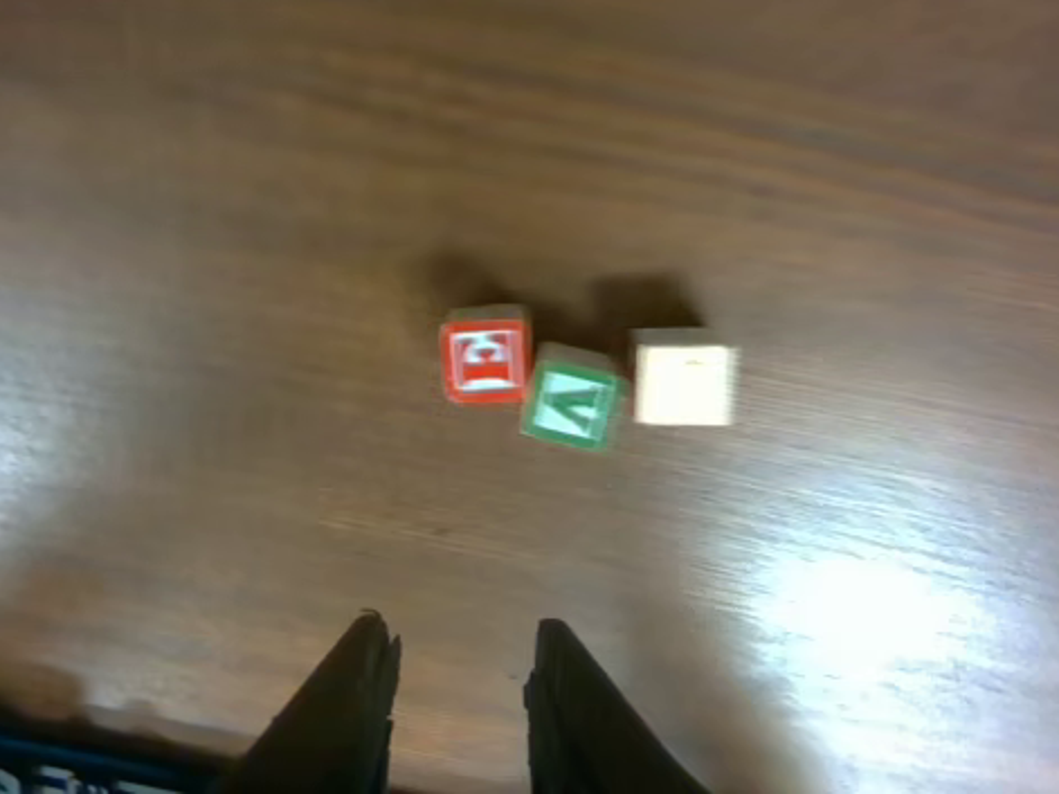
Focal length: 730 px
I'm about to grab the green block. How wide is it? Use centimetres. 3.1 cm
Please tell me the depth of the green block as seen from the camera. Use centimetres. 26.2 cm
